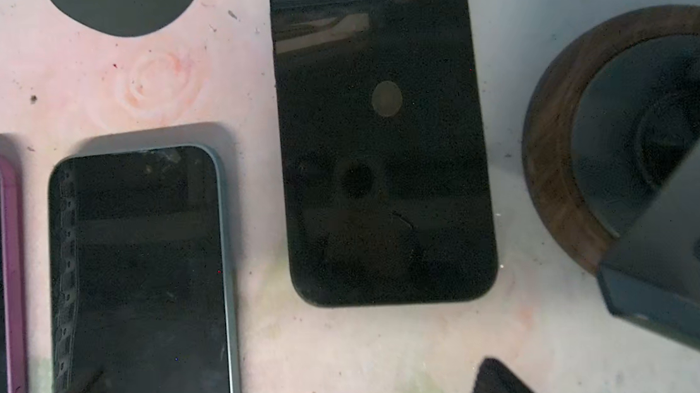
1. Should the hand be moved left or right to match up with the black phone at (x=140, y=258)?
Left
2. What's the depth of the black phone at (x=140, y=258) in this frame, in centimetres?
16.2 cm
